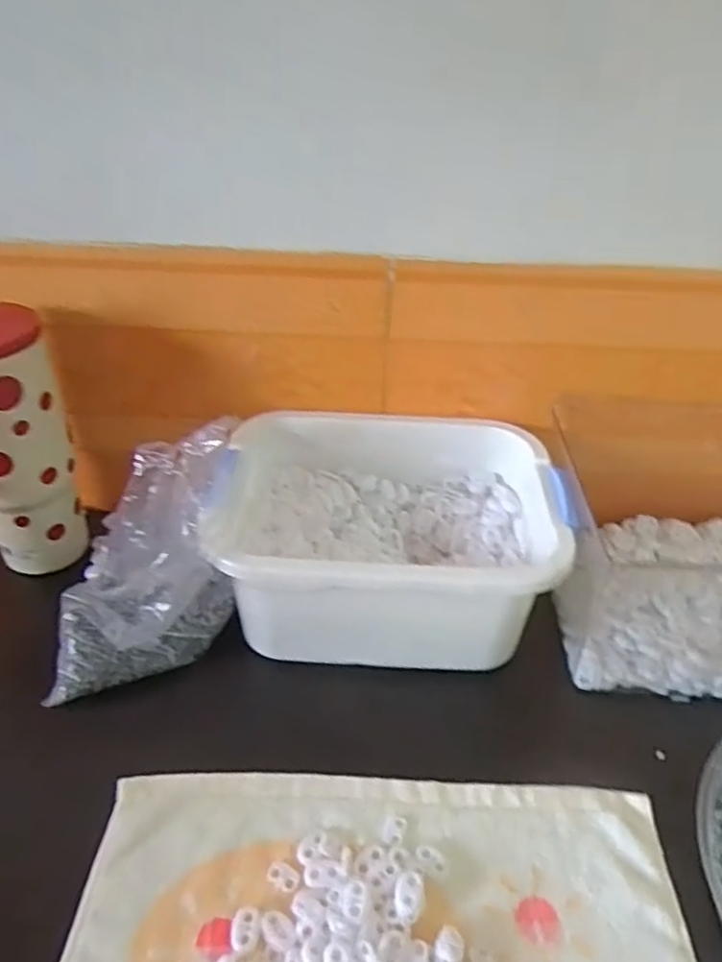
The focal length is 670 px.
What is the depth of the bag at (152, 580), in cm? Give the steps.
Opposite edges: (233, 419), (43, 705)
Physical size ~ 24.7 cm
Size in the image = sqrt((233 - 43)**2 + (705 - 419)**2) = 343 px
Depth = focal length * physical size / size in the image = 670 * 24.7 / 343 = 48.2 cm
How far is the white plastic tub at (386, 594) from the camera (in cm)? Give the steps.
Opposite edges: (200, 540), (575, 540)
Physical size ~ 29.6 cm
Size in the image = 575 - 200 = 375 px
Depth = focal length * physical size / size in the image = 670 * 29.6 / 375 = 52.9 cm
